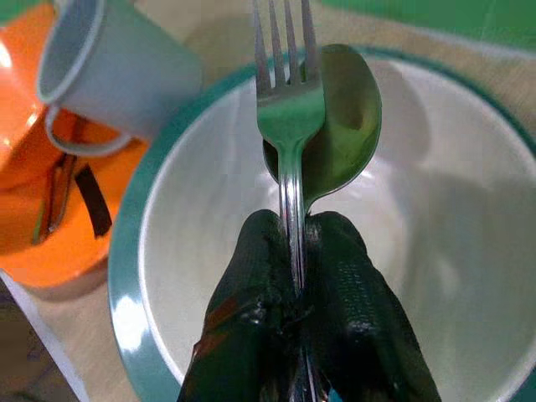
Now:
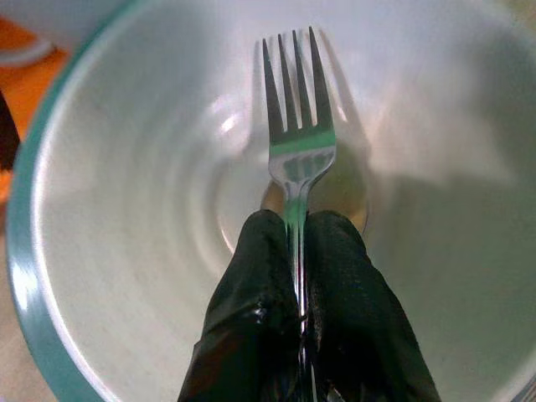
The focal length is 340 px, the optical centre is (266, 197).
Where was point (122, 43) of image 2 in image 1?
[198, 137]
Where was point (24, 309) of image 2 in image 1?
[123, 348]
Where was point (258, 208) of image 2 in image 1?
hidden
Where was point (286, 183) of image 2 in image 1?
moved
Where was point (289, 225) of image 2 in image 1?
on the gripper
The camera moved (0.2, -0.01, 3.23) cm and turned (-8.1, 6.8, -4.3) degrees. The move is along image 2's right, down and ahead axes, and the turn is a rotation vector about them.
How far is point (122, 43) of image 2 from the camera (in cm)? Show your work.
In image 1: (198, 137)
Lens distortion: small
With the camera's turn undone = (198, 137) rotated by (8.1, -6.8, 4.3) degrees = (158, 76)
Shift in x = 158 - 122 = 36 px
Pixels from centre = 158 - 266 = -108 px
Depth = (focal length · move right - pixels from centre · move ahead) / shift = (340 · 0.2 - (-108) · 3.23) / 36 = (68 - (-348.84)) / 36 = 416.84 / 36 = 11.6 cm
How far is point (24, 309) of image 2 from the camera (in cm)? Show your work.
In image 1: (123, 348)
Lens distortion: small
With the camera's turn undone = (123, 348) rotated by (8.1, -6.8, 4.3) degrees = (72, 288)
Shift in x = 72 - 24 = 48 px
Pixels from centre = 72 - 266 = -194 px
Depth = (focal length · move right - pixels from centre · move ahead) / shift = (340 · 0.2 - (-194) · 3.23) / 48 = (68 - (-626.62)) / 48 = 694.62 / 48 = 14.5 cm
